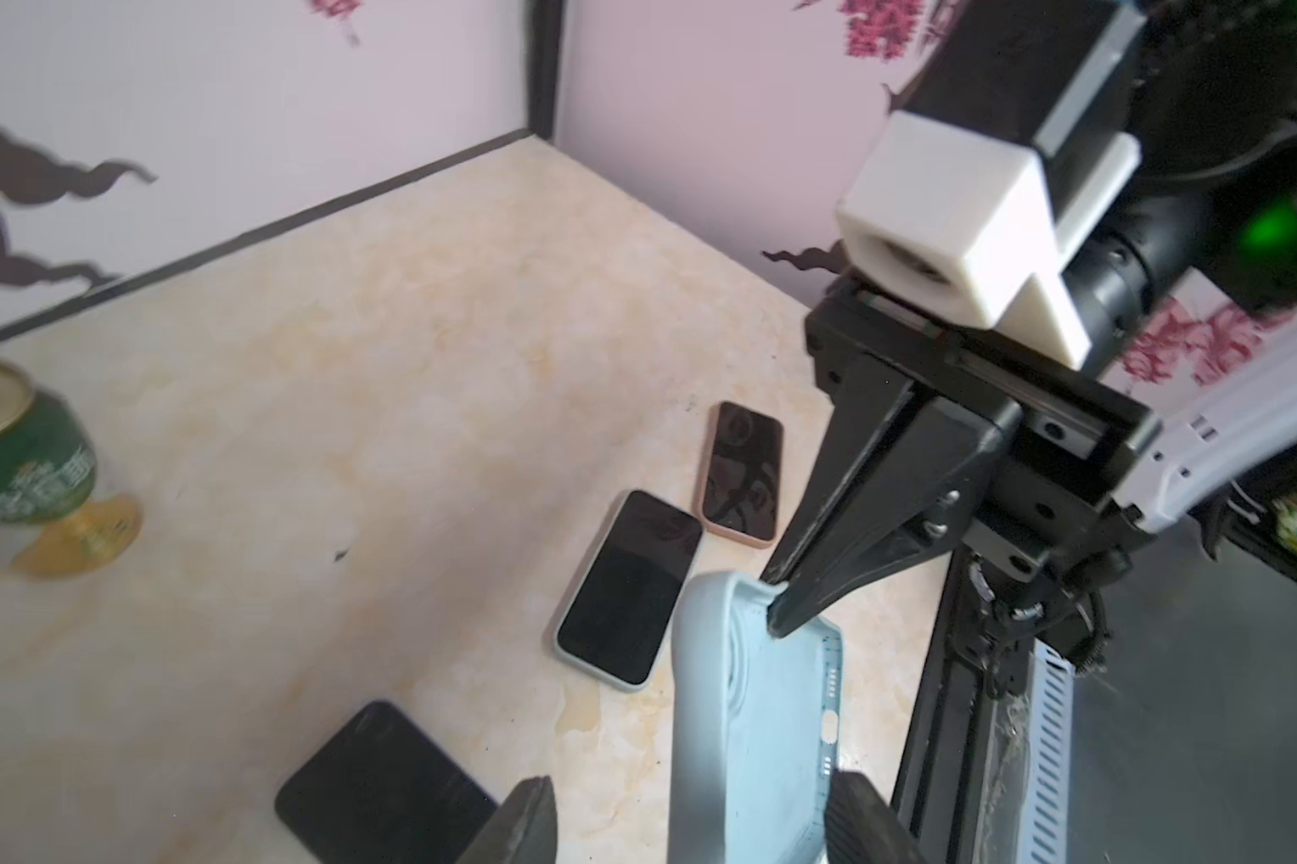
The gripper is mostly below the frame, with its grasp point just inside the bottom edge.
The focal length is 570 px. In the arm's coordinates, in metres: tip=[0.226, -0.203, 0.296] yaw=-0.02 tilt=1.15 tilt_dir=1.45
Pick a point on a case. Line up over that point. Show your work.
Case: pixel (755, 687)
Where the gripper would land: (664, 831)
Offset right in the image ~ 0.030 m
Offset up in the image ~ 0.039 m
Image right, in the arm's axes = (cos(yaw), sin(yaw)) = (cos(-0.02), sin(-0.02)) = (1.000, -0.020)
Image up, in the arm's axes = (-sin(yaw), cos(yaw)) = (0.020, 1.000)
Move = offset right * image right + offset up * image up = 0.030 * (1.000, -0.020) + 0.039 * (0.020, 1.000) = (0.031, 0.038) m
Goal = tip + move = (0.226, -0.203) + (0.031, 0.038) = (0.257, -0.165) m
Distance to move = sqrt(0.031**2 + 0.038**2) = 0.049 m
Already lined up (within 0.02 m)? 0.049 >= 0.02, so no
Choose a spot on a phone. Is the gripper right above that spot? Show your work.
Phone: pixel (613, 627)
Where the gripper would land: (664, 831)
Offset right in the image ~ 0.012 m, after correcting for the viewing angle (in raw pixels, the point is left of the landing spot)
Offset up in the image ~ 0.162 m
Image right, in the arm's axes = (cos(yaw), sin(yaw)) = (cos(-0.02), sin(-0.02)) = (1.000, -0.020)
Image up, in the arm's axes = (-sin(yaw), cos(yaw)) = (0.020, 1.000)
Move = offset right * image right + offset up * image up = 0.012 * (1.000, -0.020) + 0.162 * (0.020, 1.000) = (0.015, 0.162) m
Goal = tip + move = (0.226, -0.203) + (0.015, 0.162) = (0.241, -0.041) m
Distance to move = sqrt(0.015**2 + 0.162**2) = 0.163 m
Lined up (within 0.02 m)? 0.163 >= 0.02, so no
